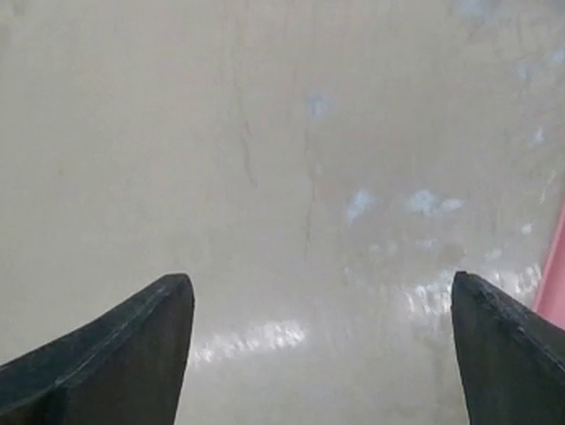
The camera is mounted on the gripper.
1. So how far is the spot at pixel [157, 15] from the spot at pixel [83, 215]?
a. 149 mm
b. 323 mm
a
2. How far into the scene is the spot at pixel [199, 403], counting from the camera?
a. 814 mm
b. 3524 mm
c. 1693 mm
d. 391 mm
d
3. Tell me the distance from the camera to the spot at pixel [281, 291].
a. 383 mm
b. 267 mm
a
4. What's nearer the camera in this picture, the spot at pixel [83, 215] or the spot at pixel [312, 341]?
a. the spot at pixel [312, 341]
b. the spot at pixel [83, 215]
a
5. Determine whether the spot at pixel [333, 223] or the spot at pixel [157, 15] is closer to the camera.
a. the spot at pixel [157, 15]
b. the spot at pixel [333, 223]
b
6. Distance between the spot at pixel [199, 403] and the spot at pixel [354, 399] please
a. 98 mm
b. 22 mm
c. 46 mm
a
7. What distance is the spot at pixel [354, 399] from the camera at?
a. 356 mm
b. 709 mm
c. 253 mm
d. 503 mm
a
8. Let me check the distance from the spot at pixel [312, 341] to the spot at pixel [281, 291].
a. 117 mm
b. 19 mm
c. 35 mm
d. 64 mm
c
